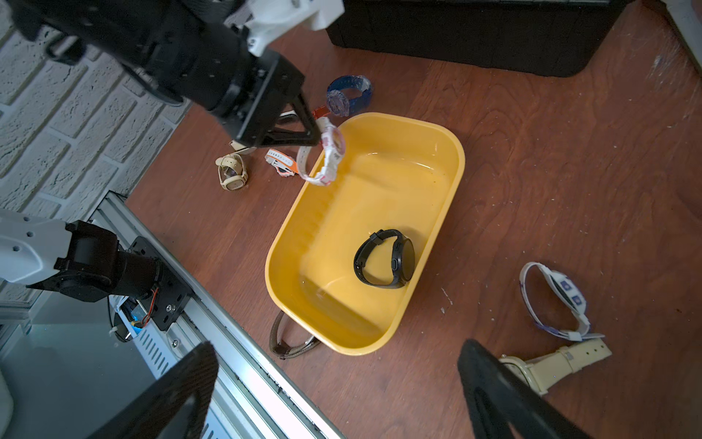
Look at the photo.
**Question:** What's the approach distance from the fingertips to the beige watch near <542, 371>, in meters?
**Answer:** 0.069

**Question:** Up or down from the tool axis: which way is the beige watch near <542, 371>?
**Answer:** down

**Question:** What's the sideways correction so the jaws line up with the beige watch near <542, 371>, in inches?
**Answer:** right: 6.6

